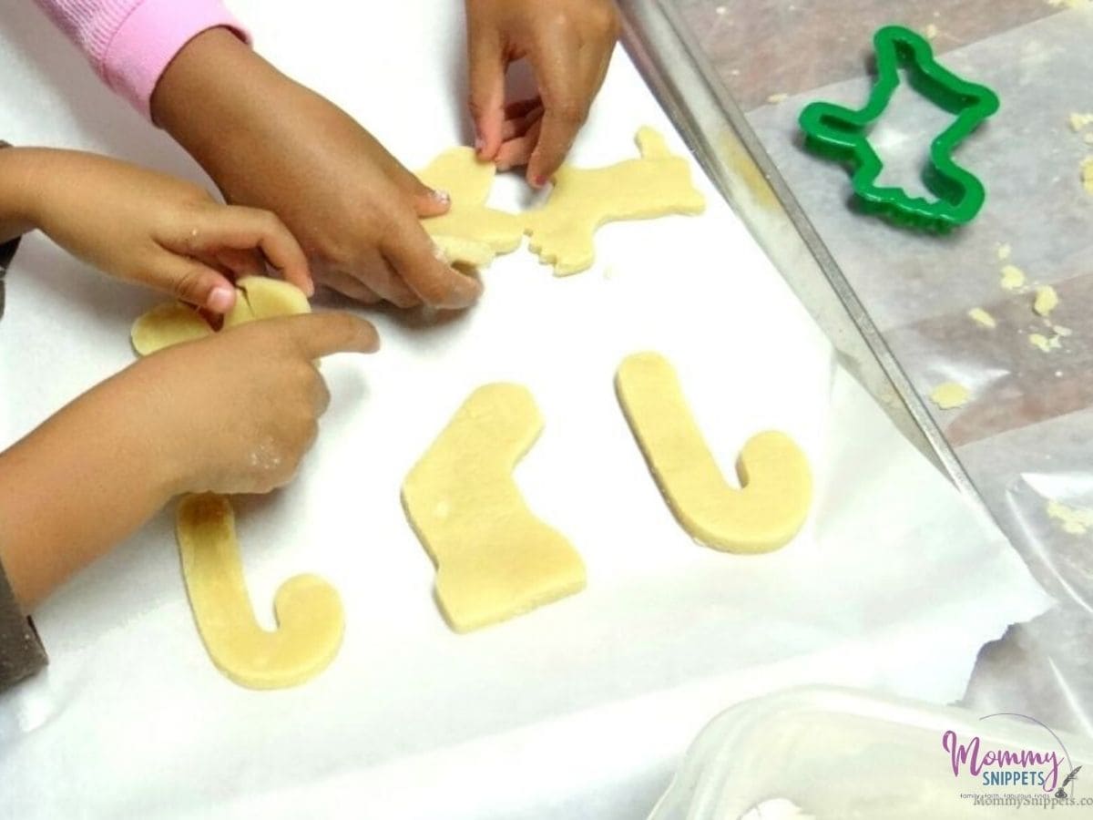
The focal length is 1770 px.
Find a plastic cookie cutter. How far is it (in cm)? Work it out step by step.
Pixel: (940, 168)
Edge pixels: (874, 36), (940, 229)
Size in pixels = √((940 − 874)² + (229 − 36)²) = 204 px
True size ≈ 8.0 cm
Distance from the camera = focal length × true size ÷ size in pixels = 1770 × 8.0 ÷ 204 = 69.4 cm
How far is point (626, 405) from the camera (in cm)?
59.8
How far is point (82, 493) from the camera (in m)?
0.531
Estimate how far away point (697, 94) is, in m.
0.704
